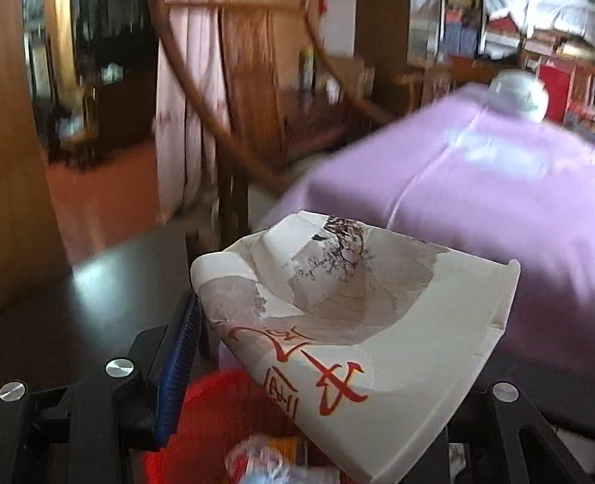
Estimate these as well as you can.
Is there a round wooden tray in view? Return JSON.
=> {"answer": false}
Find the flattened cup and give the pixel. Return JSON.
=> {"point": [355, 325]}
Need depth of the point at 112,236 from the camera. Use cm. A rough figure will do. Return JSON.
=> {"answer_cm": 181}
